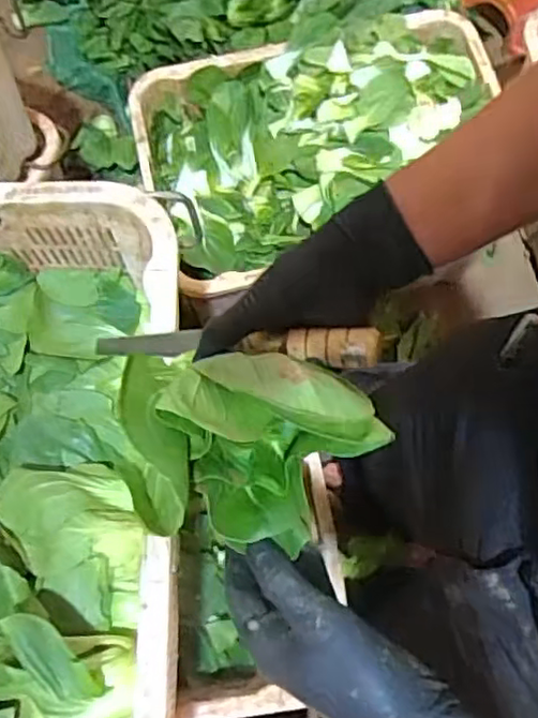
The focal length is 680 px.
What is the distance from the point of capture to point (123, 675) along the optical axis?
589mm

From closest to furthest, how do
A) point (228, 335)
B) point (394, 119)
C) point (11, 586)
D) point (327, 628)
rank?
1. point (327, 628)
2. point (228, 335)
3. point (11, 586)
4. point (394, 119)

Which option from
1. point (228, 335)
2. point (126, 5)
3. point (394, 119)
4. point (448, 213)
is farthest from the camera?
point (126, 5)

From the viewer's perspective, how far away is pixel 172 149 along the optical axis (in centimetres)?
142.4

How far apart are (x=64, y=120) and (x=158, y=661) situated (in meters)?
1.756

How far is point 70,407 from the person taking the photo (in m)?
0.754

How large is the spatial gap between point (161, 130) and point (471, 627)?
1343 mm

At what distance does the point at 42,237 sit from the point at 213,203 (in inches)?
24.94

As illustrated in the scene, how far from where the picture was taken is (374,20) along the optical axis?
54.61 inches

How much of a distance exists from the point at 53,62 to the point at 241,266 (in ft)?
3.614

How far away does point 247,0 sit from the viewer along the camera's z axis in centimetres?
164.5

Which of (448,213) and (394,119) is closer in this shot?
(448,213)

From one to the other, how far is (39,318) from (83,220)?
150 mm

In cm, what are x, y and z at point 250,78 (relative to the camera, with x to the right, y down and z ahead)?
(-3.9, -58.1, 140.1)

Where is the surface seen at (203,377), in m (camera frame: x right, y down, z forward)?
(-0.034, 0.010, 0.349)

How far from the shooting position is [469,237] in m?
0.383

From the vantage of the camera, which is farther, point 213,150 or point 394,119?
point 213,150

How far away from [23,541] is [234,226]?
0.823 metres

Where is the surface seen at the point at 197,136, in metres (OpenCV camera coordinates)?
(-0.151, -0.470, 1.424)

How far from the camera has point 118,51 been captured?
184.5cm

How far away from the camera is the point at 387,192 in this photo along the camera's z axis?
390mm

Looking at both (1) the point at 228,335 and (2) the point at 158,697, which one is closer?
(1) the point at 228,335

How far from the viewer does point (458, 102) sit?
1278mm
